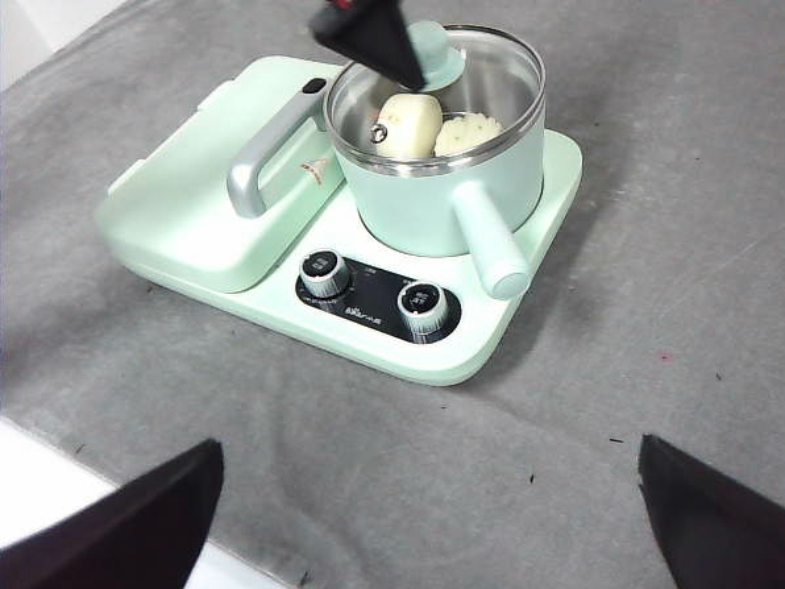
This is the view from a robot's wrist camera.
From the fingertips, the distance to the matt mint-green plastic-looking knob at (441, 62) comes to 33.0 cm.
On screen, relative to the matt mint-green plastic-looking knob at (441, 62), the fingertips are lower.
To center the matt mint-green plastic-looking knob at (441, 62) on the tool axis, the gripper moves 0.7 cm to the right and 8.5 cm up.
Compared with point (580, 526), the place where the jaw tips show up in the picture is higher.
